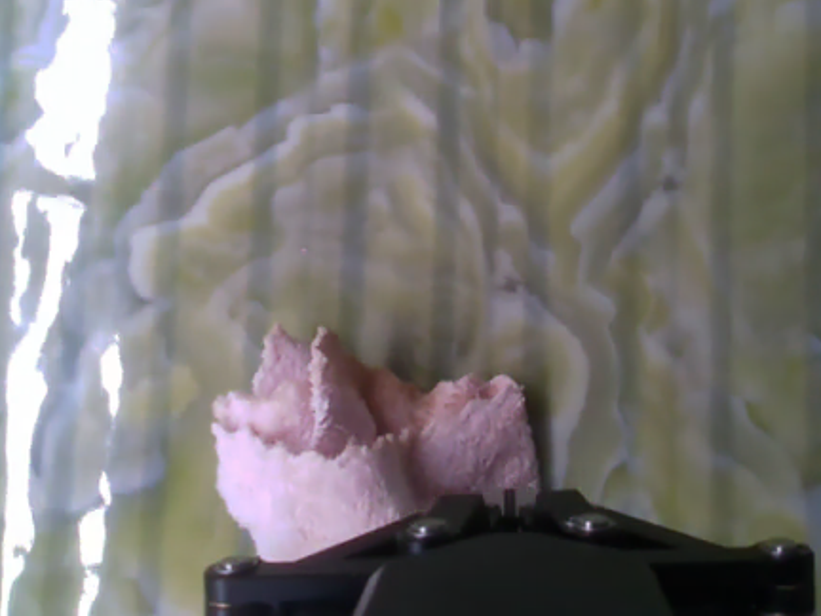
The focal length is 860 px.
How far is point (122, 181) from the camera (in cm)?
37.4
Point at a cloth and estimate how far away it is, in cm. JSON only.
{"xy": [369, 455], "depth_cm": 29.1}
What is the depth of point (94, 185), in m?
0.374
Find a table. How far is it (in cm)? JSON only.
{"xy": [770, 217], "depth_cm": 36.9}
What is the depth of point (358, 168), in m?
0.373
